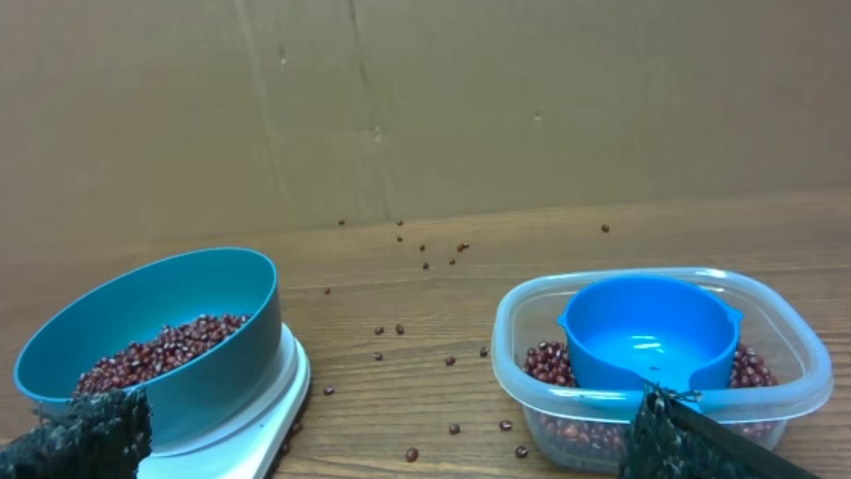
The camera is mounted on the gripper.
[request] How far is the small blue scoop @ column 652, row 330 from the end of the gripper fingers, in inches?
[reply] The Euclidean distance from the gripper fingertips to the small blue scoop @ column 652, row 330 is 10.7 in.
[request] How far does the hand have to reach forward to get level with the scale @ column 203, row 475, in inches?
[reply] Ignoring sideways offset, the scale @ column 203, row 475 is ahead of the fingertips along the tool axis by 5.5 in.
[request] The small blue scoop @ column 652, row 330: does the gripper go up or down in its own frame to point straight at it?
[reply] For pointing at the small blue scoop @ column 652, row 330, the required vertical shift in the gripper's own frame is down.
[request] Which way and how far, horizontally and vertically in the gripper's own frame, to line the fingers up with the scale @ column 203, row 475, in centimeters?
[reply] The in-plane displacement from the gripper axis to the scale @ column 203, row 475 amounts to 11.8 cm to the left and 18.8 cm down.
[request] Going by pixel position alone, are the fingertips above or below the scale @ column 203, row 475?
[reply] The fingertips appear above the scale @ column 203, row 475 in the picture.
